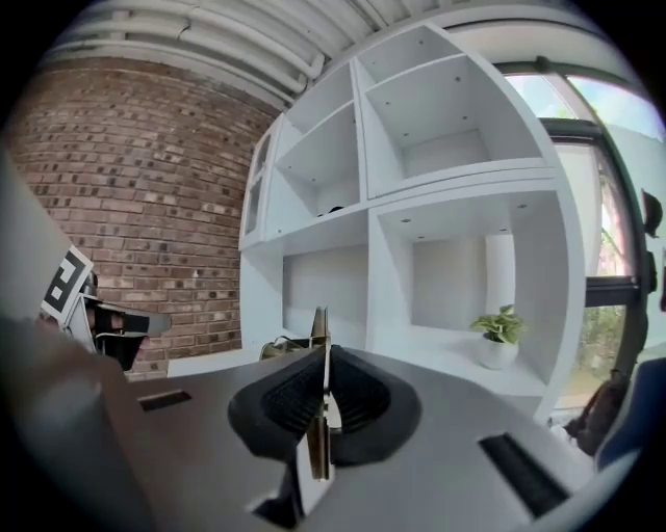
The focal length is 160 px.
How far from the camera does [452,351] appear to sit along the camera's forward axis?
21.3cm

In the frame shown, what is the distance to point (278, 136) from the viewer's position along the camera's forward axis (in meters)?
0.539

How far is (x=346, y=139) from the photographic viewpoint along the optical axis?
410 millimetres

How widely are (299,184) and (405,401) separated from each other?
73.2 cm

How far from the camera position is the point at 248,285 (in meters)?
0.724

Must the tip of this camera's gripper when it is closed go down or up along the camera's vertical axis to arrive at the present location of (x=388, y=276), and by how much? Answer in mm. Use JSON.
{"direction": "up", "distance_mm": 39}

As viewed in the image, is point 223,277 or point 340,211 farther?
point 223,277

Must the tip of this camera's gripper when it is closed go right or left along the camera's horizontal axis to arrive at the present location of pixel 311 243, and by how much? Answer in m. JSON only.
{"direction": "left", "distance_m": 0.062}

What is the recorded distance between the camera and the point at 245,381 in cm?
5.7

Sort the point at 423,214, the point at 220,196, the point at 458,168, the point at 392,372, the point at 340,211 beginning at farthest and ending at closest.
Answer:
the point at 220,196 > the point at 340,211 > the point at 423,214 > the point at 458,168 > the point at 392,372

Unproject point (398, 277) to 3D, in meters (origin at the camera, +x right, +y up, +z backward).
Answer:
(0.131, -0.018, -0.298)

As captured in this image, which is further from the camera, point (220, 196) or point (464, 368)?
point (220, 196)

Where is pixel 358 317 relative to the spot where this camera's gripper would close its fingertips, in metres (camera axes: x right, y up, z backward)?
(0.115, -0.145, -0.510)

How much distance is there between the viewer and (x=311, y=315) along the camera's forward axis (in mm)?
794

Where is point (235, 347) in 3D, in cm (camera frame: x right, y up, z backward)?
(-55.4, -45.6, -77.1)

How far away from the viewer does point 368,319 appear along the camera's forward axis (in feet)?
0.787

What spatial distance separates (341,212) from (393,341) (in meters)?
0.269

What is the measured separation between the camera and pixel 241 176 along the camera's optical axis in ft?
2.634

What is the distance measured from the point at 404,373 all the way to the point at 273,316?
86.1 cm

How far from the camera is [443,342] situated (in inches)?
10.14

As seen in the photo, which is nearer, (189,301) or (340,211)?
(340,211)

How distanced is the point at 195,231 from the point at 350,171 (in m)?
0.792

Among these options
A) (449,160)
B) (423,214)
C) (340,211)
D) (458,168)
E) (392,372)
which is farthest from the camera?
(449,160)

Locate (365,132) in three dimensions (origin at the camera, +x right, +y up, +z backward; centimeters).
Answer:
(6.9, 27.5, -25.5)

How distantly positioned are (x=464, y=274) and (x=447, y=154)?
357mm

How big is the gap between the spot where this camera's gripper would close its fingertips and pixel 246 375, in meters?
0.056

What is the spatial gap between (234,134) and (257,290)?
3.295 ft
